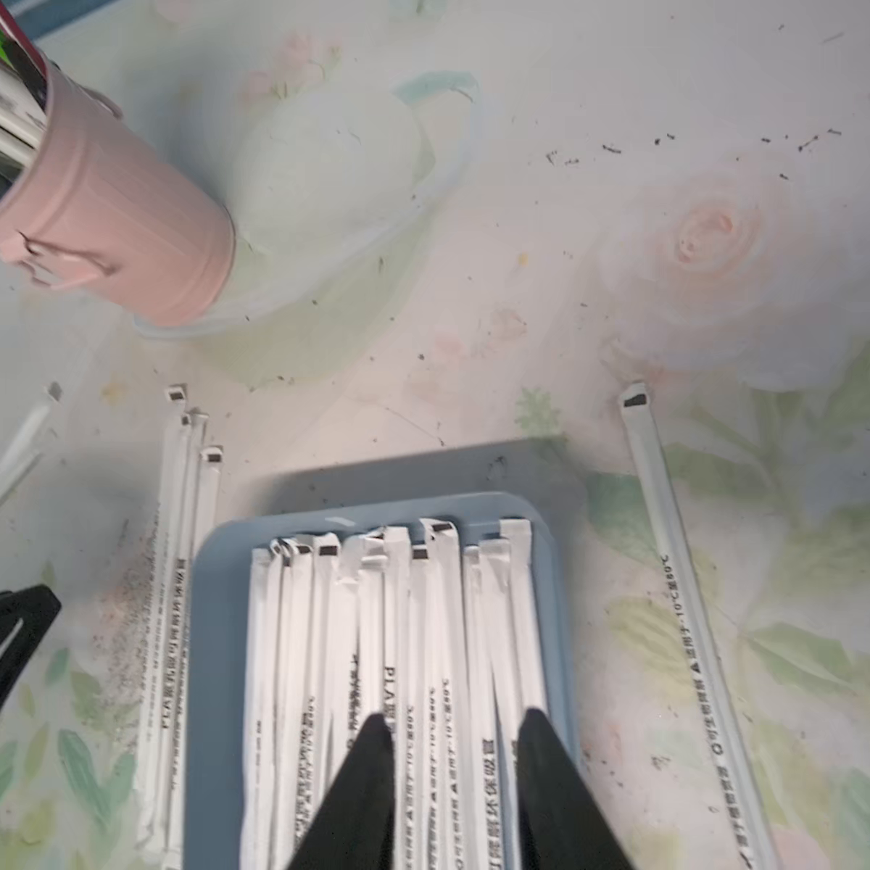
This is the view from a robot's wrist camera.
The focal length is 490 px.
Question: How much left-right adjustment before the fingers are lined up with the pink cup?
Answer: Left by 18.4 centimeters

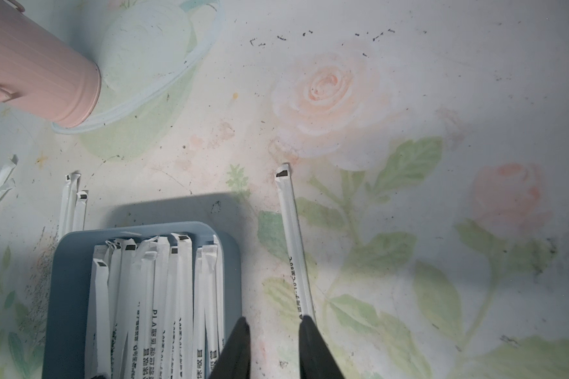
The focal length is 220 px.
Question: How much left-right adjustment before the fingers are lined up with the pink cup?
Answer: Left by 25.4 centimeters

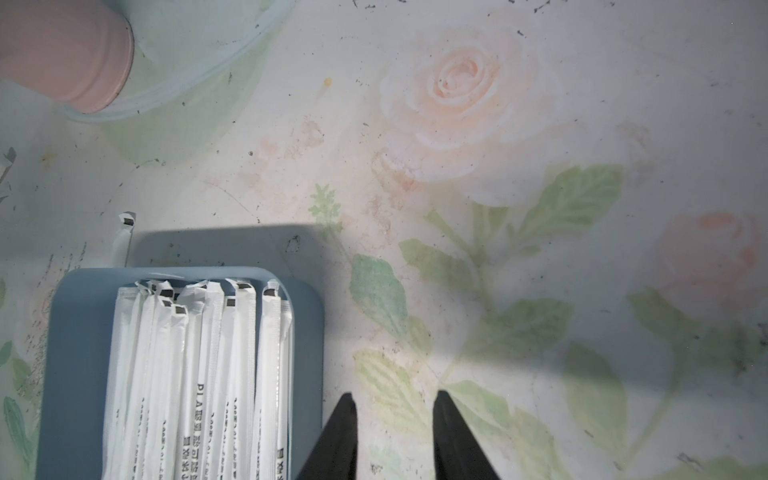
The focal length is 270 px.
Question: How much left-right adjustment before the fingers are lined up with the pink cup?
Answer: Left by 24.7 centimeters

